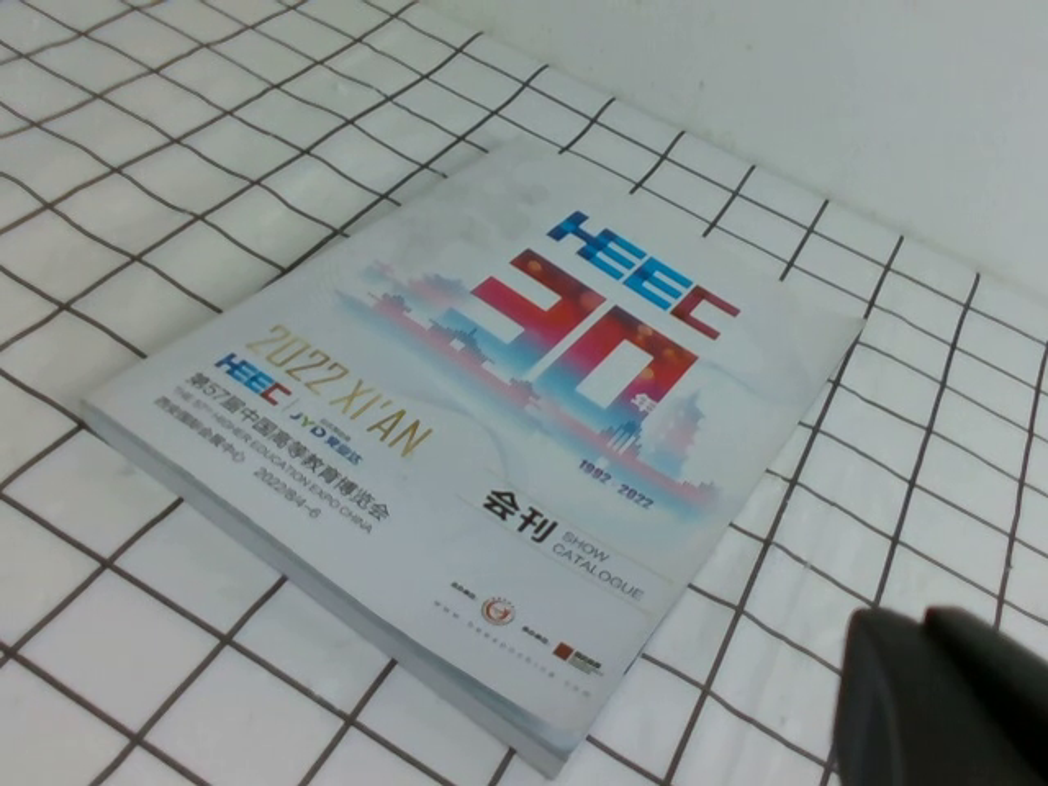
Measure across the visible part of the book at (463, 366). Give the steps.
Physical size ≈ 21.6 cm
Edges: (318, 255), (709, 553)
Size in the image = √((709 − 318)² + (553 − 255)²) = 492 px
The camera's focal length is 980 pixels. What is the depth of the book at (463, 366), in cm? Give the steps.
Depth = focal length × physical size ÷ size in the image = 980 × 21.6 ÷ 492 = 43.0 cm
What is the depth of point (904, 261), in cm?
58.3
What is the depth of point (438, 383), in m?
0.41
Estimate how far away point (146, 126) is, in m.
0.50
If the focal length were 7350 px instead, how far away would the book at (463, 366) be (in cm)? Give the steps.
Depth = focal length × physical size ÷ size in the image = 7350 × 21.6 ÷ 492 = 322.7 cm
